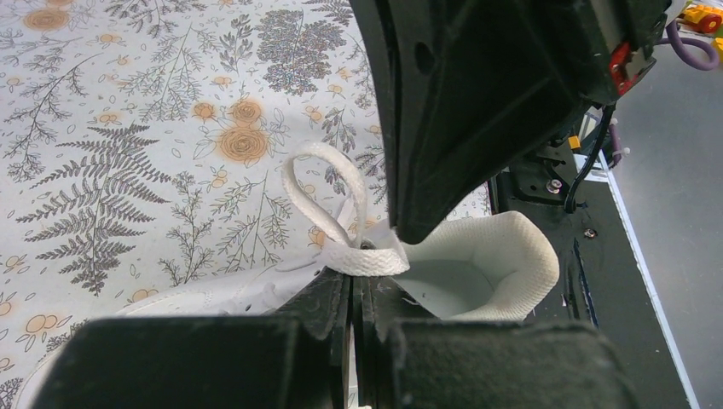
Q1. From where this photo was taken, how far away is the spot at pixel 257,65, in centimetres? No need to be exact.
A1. In camera coordinates, the spot at pixel 257,65 has a depth of 40 centimetres.

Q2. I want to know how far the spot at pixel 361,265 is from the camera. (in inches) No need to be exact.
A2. The depth of the spot at pixel 361,265 is 4 inches.

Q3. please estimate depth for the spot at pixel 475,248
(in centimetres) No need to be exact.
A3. Looking through the camera, the spot at pixel 475,248 is about 21 centimetres away.

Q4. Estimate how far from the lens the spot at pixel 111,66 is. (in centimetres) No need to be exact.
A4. From where the picture was taken, the spot at pixel 111,66 is about 36 centimetres away.

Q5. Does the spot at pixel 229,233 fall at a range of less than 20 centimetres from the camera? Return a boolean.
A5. false

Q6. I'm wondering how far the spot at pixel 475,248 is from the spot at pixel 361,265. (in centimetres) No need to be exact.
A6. The spot at pixel 361,265 and the spot at pixel 475,248 sit about 12 centimetres from each other.

